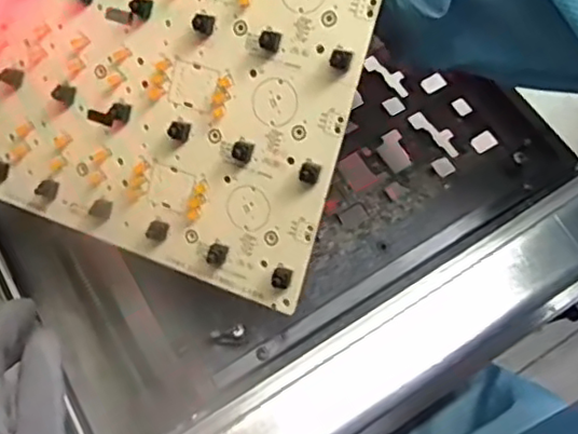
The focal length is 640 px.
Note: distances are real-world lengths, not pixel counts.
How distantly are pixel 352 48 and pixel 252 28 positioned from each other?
0.157 ft

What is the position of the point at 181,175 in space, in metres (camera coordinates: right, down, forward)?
(-0.054, -0.021, 0.319)

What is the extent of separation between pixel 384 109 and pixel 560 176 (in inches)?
4.61

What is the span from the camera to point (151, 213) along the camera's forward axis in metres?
0.328

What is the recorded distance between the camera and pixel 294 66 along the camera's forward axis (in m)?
0.290

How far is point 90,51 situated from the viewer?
321 mm

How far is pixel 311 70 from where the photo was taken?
288 millimetres

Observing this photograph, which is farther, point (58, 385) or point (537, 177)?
point (537, 177)

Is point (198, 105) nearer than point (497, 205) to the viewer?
Yes

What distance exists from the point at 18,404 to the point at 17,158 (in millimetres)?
130

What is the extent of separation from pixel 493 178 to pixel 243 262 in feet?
0.592

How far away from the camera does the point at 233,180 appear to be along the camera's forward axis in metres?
0.310

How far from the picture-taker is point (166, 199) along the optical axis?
0.324 metres

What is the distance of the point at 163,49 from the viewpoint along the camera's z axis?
309 millimetres

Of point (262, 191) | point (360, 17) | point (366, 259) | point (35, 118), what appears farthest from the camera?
point (366, 259)

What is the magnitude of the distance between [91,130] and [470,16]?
201 millimetres

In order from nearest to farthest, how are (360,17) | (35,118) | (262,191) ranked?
(360,17)
(262,191)
(35,118)

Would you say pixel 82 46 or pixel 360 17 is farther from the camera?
pixel 82 46

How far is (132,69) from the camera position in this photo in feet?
1.035

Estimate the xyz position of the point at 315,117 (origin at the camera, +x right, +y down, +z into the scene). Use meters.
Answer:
(0.012, -0.046, 0.292)

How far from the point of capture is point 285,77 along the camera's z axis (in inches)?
11.52

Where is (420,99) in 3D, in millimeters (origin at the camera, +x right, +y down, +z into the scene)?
(87, -79, 428)

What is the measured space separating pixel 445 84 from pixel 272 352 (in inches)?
8.35
